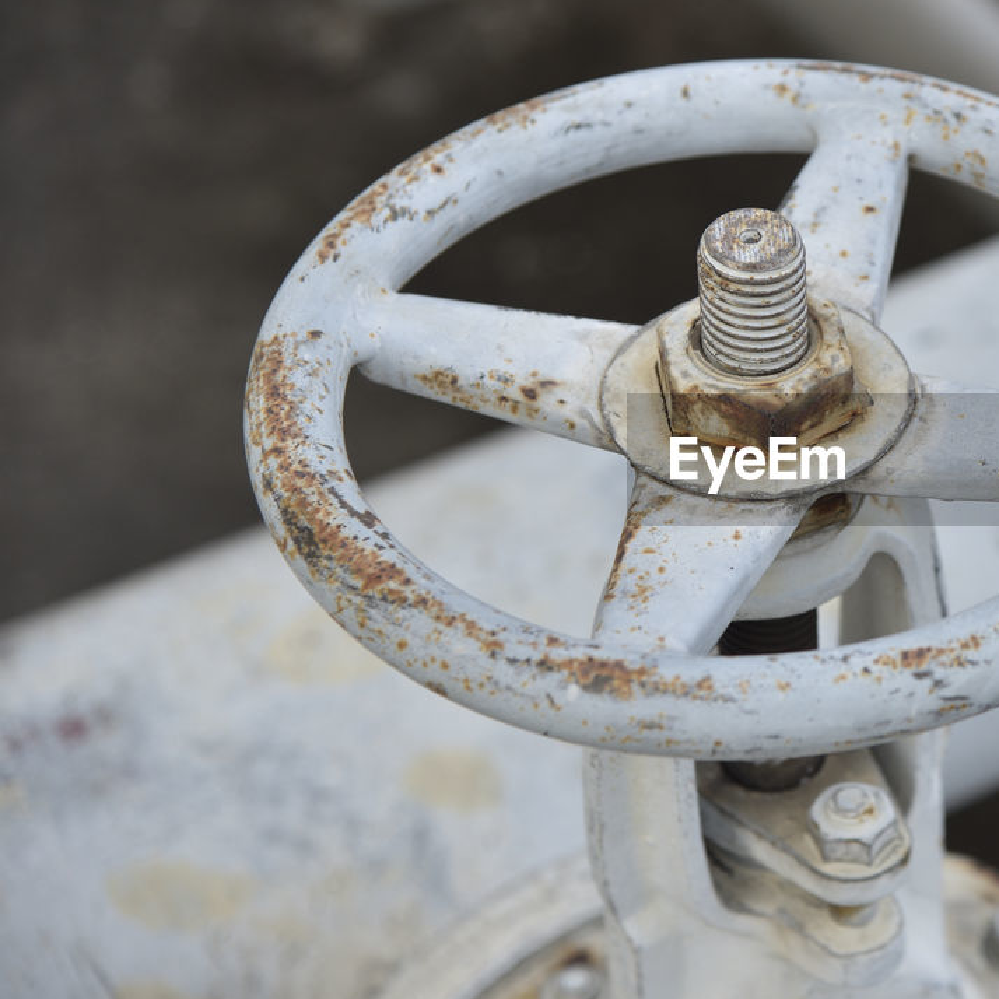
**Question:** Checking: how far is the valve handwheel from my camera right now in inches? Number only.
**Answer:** 27.5

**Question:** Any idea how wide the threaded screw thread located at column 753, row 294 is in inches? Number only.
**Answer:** 1.0

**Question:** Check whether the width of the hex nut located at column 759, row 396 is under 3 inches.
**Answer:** Yes.

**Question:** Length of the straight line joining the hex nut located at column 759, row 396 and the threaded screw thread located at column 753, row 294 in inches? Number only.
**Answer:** 1.1

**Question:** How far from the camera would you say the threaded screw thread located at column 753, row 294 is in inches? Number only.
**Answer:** 26.8

